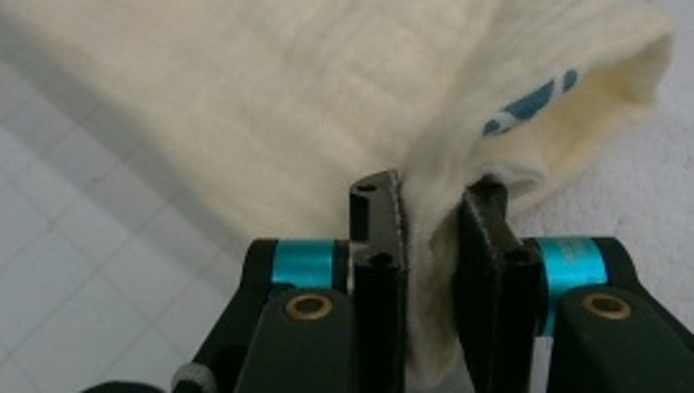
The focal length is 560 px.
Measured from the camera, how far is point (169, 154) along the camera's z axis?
0.127 m

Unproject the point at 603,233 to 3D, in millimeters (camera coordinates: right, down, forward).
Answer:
(51, 7, 109)

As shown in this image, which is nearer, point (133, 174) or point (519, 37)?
point (519, 37)

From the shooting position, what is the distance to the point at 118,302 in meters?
0.119

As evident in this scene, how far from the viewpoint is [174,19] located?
4.91 inches

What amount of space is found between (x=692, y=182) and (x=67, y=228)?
0.453 ft

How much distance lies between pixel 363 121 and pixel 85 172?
0.077 metres

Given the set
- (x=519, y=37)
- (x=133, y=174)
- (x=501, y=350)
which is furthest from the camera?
(x=133, y=174)

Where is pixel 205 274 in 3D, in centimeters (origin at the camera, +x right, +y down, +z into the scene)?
(-3.0, 1.7, 11.9)

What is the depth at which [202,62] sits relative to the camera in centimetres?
11.5

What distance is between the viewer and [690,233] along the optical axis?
4.20 inches

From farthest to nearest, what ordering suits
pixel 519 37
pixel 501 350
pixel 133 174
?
pixel 133 174
pixel 519 37
pixel 501 350

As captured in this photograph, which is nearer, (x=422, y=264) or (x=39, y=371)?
(x=422, y=264)

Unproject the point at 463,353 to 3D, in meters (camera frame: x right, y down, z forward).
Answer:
(0.019, 0.025, 0.088)

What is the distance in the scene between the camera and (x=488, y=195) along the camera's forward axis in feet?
0.281

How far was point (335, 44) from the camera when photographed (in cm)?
11.1

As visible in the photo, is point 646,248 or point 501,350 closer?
point 501,350

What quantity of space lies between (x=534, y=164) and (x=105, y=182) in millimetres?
100

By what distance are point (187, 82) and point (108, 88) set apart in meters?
0.027

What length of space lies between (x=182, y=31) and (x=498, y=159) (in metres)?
0.075

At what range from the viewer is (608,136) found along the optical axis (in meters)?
0.107

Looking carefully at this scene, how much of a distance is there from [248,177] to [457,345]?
0.047 meters

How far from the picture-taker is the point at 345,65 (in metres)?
0.108
